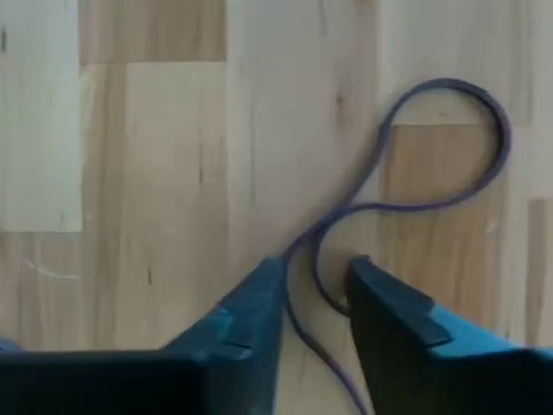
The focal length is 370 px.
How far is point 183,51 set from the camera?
0.357 feet

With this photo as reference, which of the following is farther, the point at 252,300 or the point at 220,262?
the point at 220,262

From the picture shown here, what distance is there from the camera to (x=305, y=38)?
4.23 inches

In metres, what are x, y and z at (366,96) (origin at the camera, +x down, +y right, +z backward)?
(-0.032, 0.026, -0.107)

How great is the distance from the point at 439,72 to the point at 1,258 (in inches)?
5.54

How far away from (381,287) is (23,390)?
0.066 m

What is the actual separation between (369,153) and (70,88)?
0.089 meters

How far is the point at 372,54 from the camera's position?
107 millimetres

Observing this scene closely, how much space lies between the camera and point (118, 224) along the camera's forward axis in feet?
0.366

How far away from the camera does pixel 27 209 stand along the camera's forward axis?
0.112 m

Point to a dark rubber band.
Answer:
(415, 173)

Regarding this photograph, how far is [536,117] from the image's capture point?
0.106 m

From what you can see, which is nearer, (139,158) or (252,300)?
(252,300)

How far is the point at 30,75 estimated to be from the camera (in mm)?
110

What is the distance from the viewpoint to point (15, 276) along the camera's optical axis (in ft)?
0.371

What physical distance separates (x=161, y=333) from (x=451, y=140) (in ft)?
0.337

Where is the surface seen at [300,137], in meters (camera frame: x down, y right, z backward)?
(-0.020, 0.007, -0.109)

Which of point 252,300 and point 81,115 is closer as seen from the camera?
point 252,300
